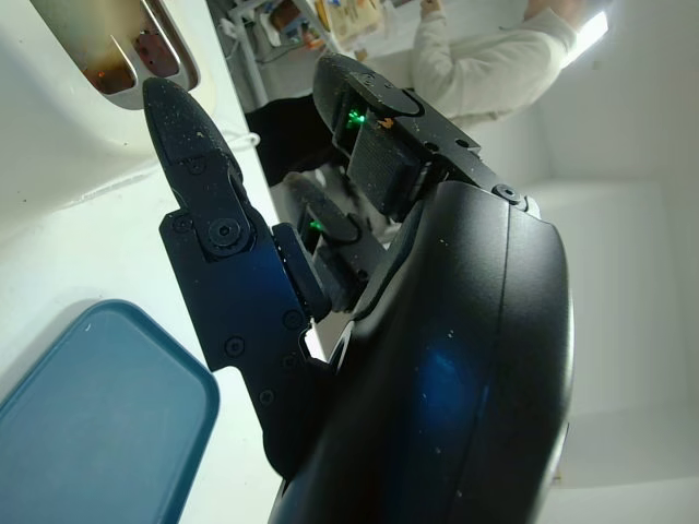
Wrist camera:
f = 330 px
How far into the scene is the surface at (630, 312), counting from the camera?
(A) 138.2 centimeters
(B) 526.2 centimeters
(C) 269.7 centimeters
C
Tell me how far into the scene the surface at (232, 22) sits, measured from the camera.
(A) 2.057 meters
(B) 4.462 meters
A
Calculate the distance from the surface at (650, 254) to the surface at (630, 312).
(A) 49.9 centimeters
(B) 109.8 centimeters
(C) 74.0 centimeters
A
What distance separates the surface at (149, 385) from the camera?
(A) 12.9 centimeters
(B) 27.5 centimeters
B
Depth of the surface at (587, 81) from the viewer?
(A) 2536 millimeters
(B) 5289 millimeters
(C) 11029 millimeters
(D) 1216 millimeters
A
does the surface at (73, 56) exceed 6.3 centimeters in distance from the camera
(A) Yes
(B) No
A
